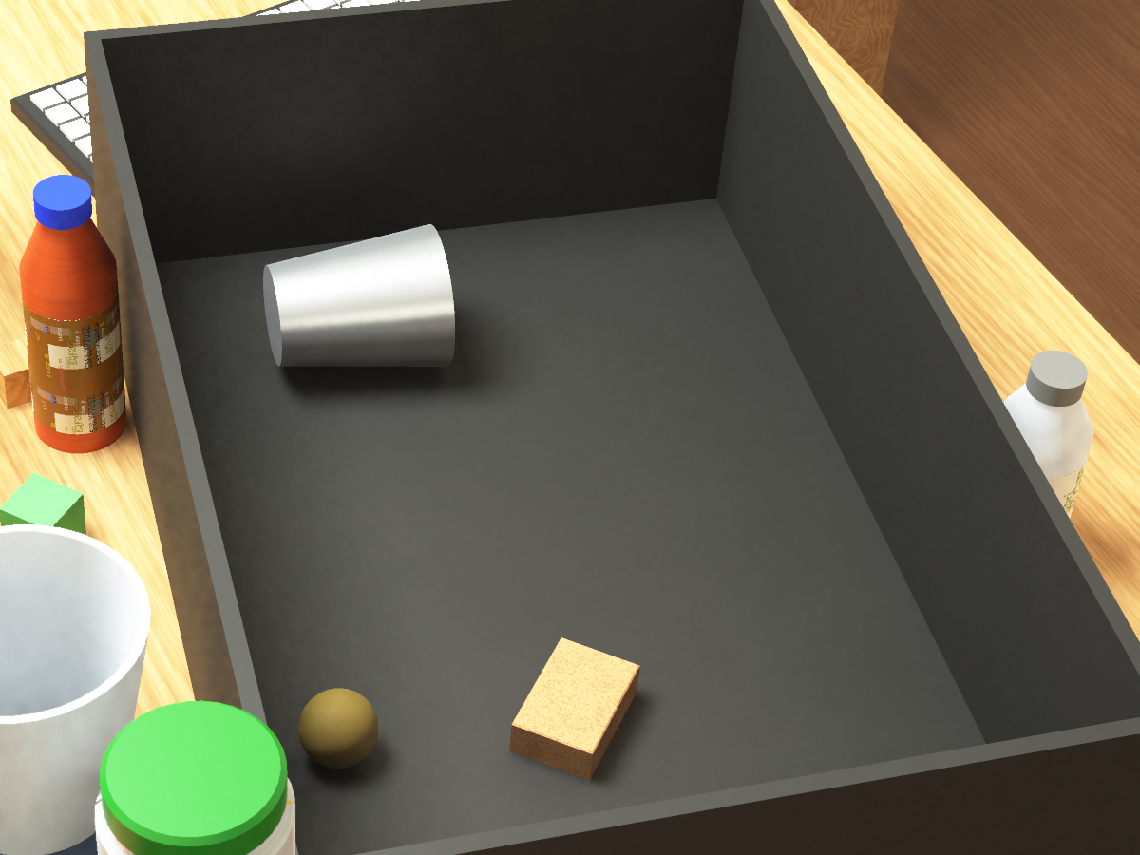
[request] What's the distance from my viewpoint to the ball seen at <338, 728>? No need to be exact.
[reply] about 126 cm
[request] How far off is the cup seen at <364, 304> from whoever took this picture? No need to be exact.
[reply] about 144 cm
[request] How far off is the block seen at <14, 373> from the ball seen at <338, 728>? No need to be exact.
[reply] about 33 cm
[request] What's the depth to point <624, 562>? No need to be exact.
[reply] about 140 cm
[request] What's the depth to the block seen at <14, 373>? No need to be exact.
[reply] about 144 cm
